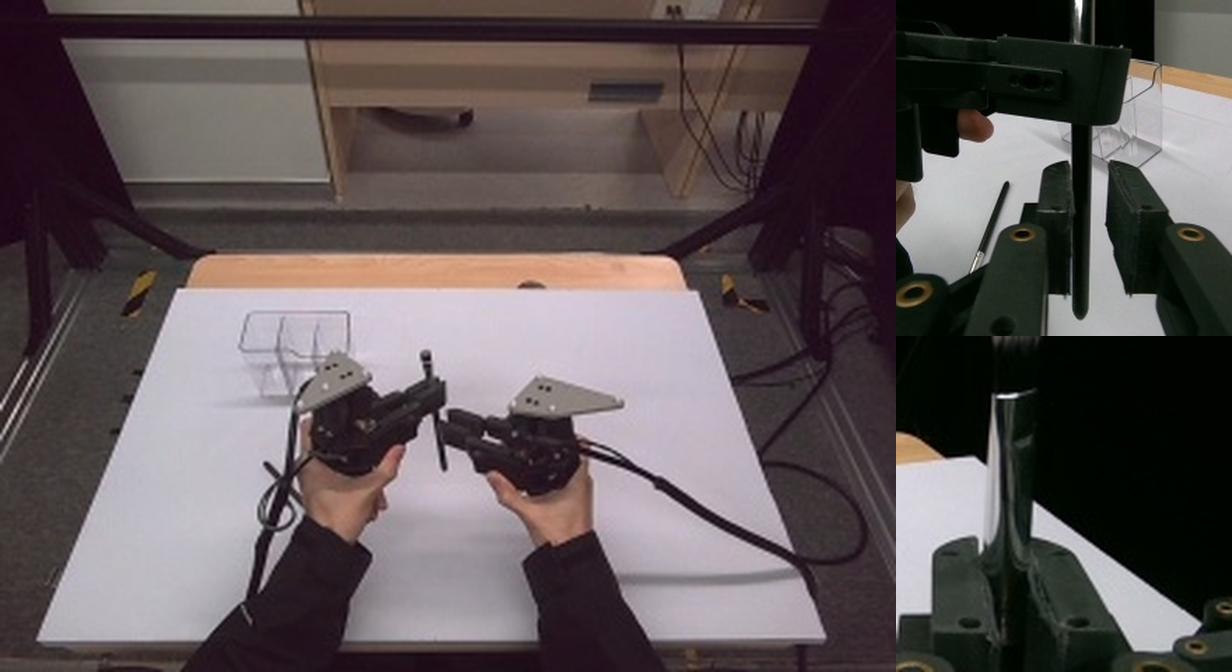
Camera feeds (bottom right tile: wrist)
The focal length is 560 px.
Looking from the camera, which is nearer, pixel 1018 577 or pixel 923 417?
pixel 1018 577

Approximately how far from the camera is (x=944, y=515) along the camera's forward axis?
19.10 inches

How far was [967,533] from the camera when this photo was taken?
0.475 meters

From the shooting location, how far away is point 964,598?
0.085m

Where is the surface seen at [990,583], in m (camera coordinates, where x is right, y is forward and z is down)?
(-0.012, 0.092, 0.013)

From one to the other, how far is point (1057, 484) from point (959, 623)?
1377 millimetres

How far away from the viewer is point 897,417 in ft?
4.895

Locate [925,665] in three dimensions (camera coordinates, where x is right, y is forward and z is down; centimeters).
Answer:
(-1.8, 7.0, 2.1)

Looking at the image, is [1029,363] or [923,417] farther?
[923,417]

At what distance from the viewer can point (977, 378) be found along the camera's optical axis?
5.034ft

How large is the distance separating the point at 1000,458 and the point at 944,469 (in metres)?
0.492

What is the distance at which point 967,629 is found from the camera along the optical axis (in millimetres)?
77

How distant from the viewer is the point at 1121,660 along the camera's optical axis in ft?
0.249

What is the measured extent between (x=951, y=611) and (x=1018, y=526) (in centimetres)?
1.8

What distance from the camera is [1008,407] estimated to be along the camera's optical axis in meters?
0.088

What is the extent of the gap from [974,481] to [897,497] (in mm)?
110

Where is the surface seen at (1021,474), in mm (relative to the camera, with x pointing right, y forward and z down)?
(-7, 89, -5)

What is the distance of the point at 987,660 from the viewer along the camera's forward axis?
7.8 centimetres

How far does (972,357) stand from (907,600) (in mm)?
1249

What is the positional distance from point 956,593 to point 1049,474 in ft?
4.537
